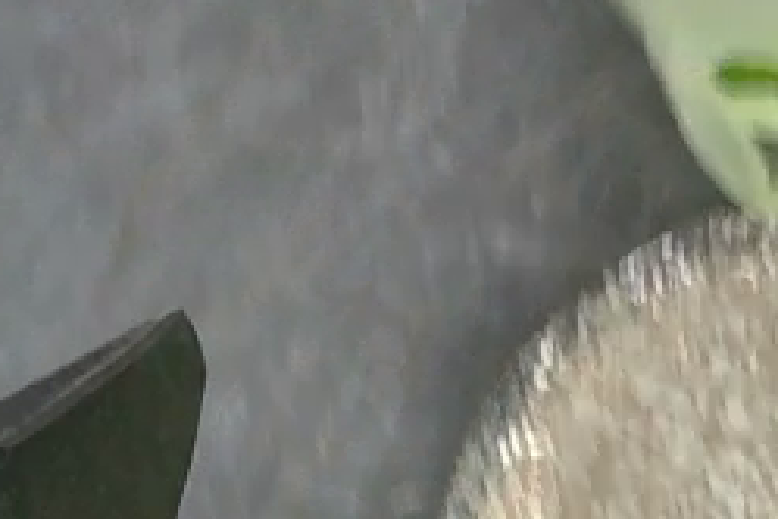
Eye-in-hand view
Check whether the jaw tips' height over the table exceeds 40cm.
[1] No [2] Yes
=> 1
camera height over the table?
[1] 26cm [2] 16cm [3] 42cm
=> 3
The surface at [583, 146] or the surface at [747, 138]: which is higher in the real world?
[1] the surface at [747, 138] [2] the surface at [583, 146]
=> 1
